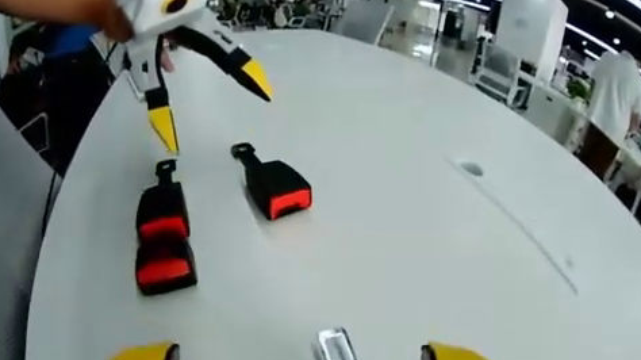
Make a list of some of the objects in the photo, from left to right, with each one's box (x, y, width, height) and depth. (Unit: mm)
black seat belt buckle: [135, 160, 56, 82], 245 mm
black seat belt buckle: [135, 235, 62, 60], 206 mm
black seat belt buckle: [231, 142, 81, 79], 272 mm
gray mesh chair: [337, 0, 58, 46], 1318 mm
gray mesh chair: [473, 45, 46, 61], 1993 mm

